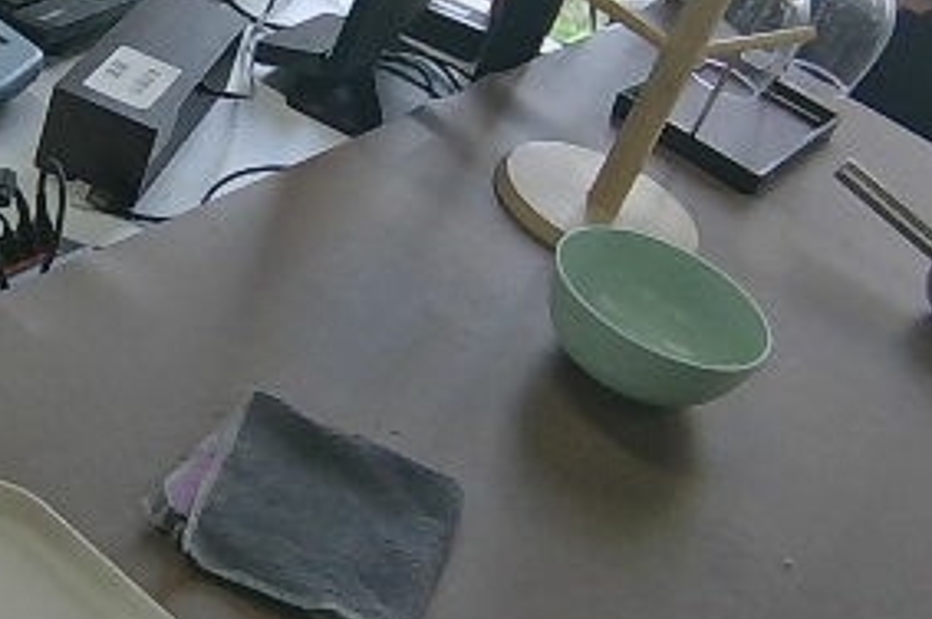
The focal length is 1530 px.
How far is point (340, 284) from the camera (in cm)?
89.8
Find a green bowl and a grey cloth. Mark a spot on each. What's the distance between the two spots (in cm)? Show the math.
Green bowl: pixel (666, 294), depth: about 94.1 cm
Grey cloth: pixel (294, 508), depth: about 71.4 cm
Gap in the image plane: about 25.1 cm
Depth gap = 94.1 - 71.4 = 22.7 cm
Distance = sqrt(gap in the image plane^2 + depth gap^2) = sqrt(25.1^2 + 22.7^2) = 33.8 cm
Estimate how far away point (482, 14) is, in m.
1.439
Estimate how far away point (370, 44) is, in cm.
107.4
